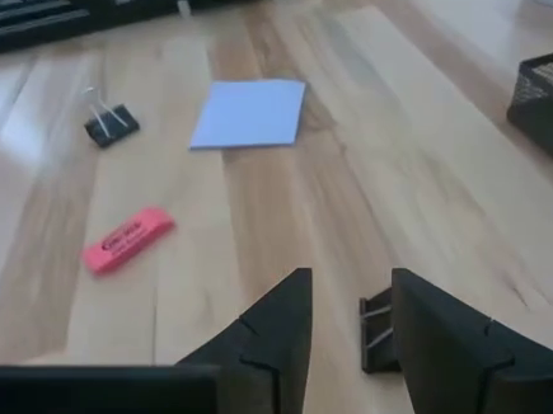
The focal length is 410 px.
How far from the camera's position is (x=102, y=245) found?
0.24m

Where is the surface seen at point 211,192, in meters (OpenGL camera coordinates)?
(-0.039, 0.009, -0.259)

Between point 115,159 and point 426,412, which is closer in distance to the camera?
point 426,412

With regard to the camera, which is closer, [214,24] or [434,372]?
[434,372]

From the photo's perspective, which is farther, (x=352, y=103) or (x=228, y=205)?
(x=352, y=103)

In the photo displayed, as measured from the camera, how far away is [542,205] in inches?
8.02

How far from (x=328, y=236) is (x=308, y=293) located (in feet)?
0.43

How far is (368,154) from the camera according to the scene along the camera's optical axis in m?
0.26

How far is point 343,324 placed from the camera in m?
0.18

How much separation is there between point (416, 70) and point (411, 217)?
0.15 m

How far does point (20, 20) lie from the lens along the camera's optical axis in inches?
19.64

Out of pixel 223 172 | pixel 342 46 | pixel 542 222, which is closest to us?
pixel 542 222

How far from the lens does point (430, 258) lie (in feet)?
0.64

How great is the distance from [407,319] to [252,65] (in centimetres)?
32.0

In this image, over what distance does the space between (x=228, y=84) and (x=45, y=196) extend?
0.15 meters

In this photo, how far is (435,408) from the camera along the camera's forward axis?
0.07 m

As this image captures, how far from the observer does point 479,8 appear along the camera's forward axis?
1.212 feet

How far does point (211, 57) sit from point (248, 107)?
0.11 meters

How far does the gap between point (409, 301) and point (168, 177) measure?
22.0 centimetres

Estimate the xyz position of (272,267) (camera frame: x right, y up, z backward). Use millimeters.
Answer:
(-1, -31, -211)

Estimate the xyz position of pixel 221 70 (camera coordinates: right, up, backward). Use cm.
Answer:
(-4.7, 12.1, -37.1)

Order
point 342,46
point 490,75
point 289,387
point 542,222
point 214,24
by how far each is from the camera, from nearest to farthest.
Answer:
point 289,387 → point 542,222 → point 490,75 → point 342,46 → point 214,24

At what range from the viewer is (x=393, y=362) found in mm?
162
